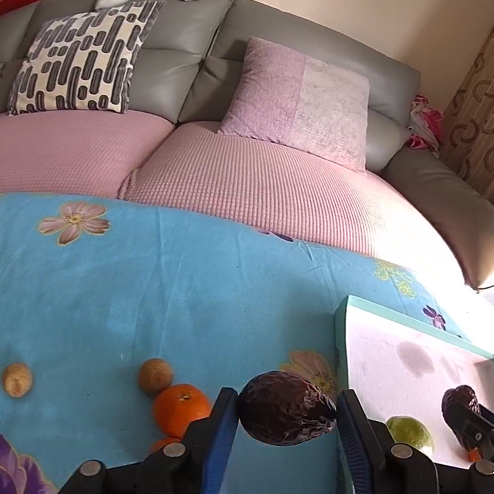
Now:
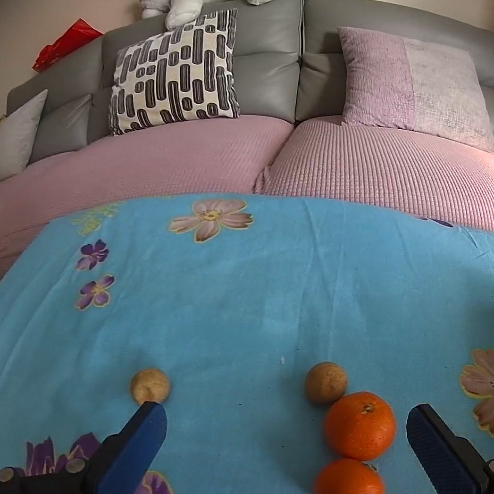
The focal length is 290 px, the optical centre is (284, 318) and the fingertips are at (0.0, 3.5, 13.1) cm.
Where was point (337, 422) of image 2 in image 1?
[162, 407]
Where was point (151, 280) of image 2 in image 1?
[19, 280]
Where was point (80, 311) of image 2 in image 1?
out of view
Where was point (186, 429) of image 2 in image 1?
[47, 415]
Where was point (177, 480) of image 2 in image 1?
[44, 460]
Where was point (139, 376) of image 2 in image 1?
[9, 370]
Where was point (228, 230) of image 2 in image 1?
[87, 235]
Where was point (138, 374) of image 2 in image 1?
[8, 367]
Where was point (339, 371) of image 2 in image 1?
[165, 366]
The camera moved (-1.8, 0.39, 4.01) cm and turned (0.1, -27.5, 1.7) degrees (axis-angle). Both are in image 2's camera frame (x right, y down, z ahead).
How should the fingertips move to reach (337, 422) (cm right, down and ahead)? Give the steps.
Match in image 1: (162, 407)
Lens distortion: too large to triangulate
Estimated depth ~ 14.0 cm
Right of the camera ~ 2.7 cm
Down from the camera ~ 5.3 cm
From the fingertips = (right, down, depth) - fingertips = (2.7, 5.3, 14.0) - (0.0, 3.5, 13.1) = (2.7, 1.8, 0.9) cm
Between the fingers? no
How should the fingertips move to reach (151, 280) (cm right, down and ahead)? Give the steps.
Match in image 1: (19, 280)
Lens distortion: too large to triangulate
Estimated depth ~ 23.2 cm
Right of the camera ~ -11.6 cm
Down from the camera ~ -3.4 cm
From the fingertips = (right, down, depth) - fingertips = (-11.6, -3.4, 23.2) - (0.0, 3.5, 13.1) = (-11.6, -6.9, 10.1) cm
Between the fingers? no
